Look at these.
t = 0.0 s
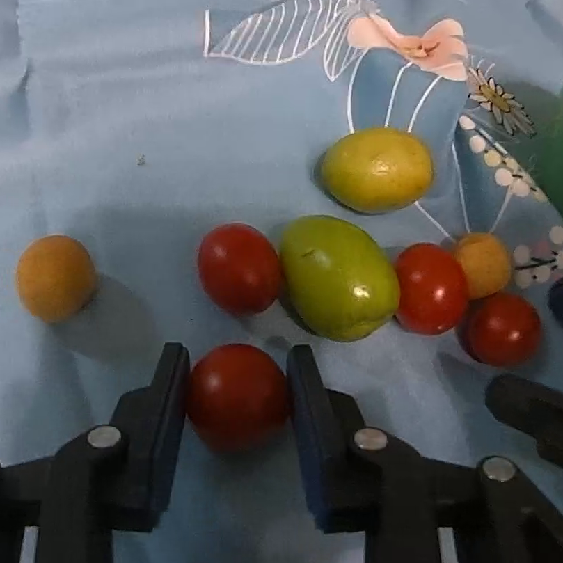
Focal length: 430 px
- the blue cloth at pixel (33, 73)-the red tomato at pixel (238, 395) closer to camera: The red tomato
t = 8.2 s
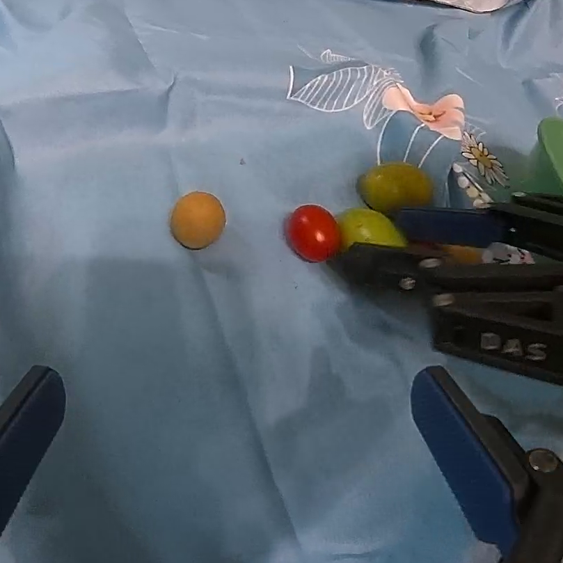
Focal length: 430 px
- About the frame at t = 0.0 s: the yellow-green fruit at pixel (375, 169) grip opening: 3.3 centimeters
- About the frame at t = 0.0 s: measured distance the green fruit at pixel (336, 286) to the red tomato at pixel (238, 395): 4.3 centimeters
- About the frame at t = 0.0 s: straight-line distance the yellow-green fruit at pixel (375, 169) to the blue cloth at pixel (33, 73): 14.2 centimeters
